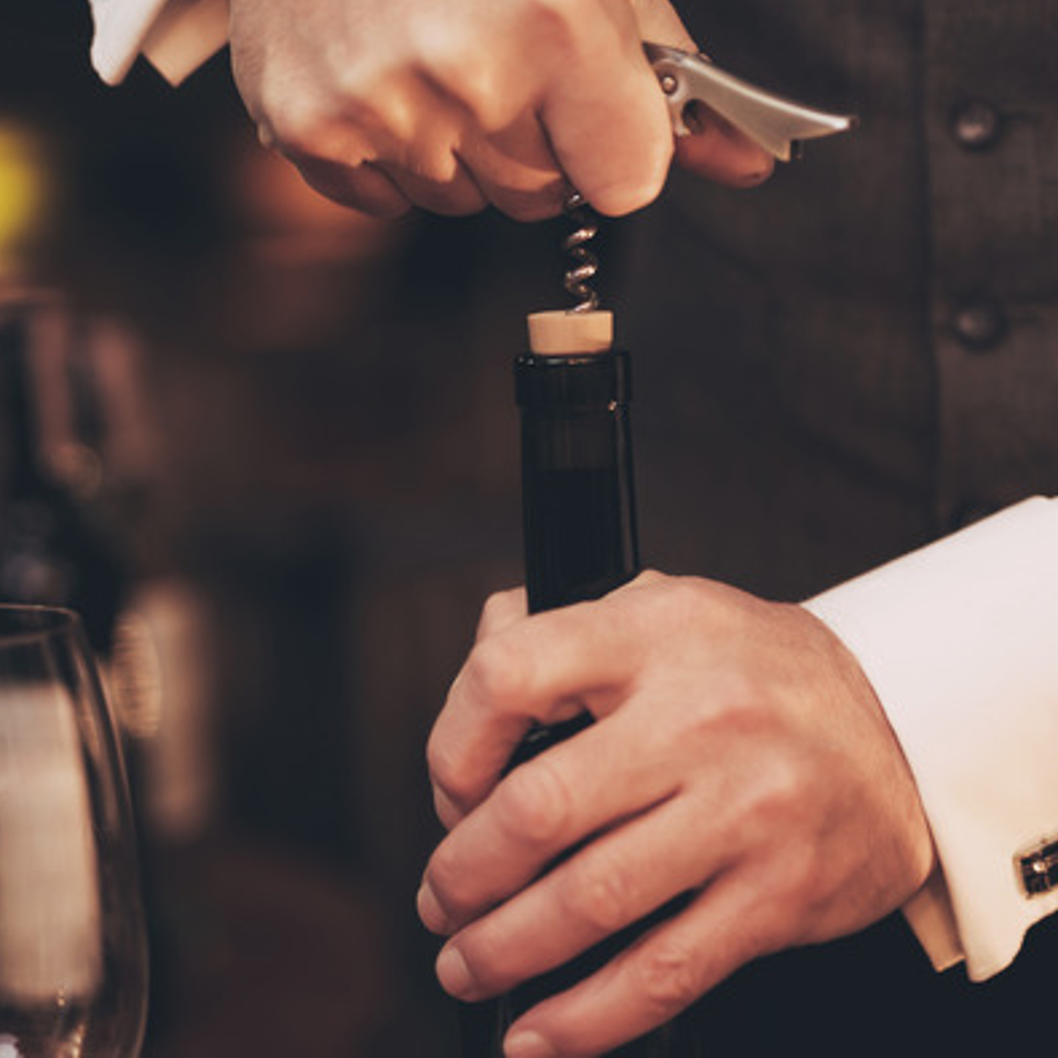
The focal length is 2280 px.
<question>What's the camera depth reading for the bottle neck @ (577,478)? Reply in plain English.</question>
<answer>It's roughly 22.8 in from the lens.</answer>
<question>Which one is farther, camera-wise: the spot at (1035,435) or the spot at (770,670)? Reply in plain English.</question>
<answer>The farther one is the spot at (1035,435).</answer>
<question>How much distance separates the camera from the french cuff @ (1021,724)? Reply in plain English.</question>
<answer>I'd estimate 24.7 in.</answer>
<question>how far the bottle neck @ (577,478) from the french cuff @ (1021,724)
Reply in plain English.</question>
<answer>~5.9 in</answer>
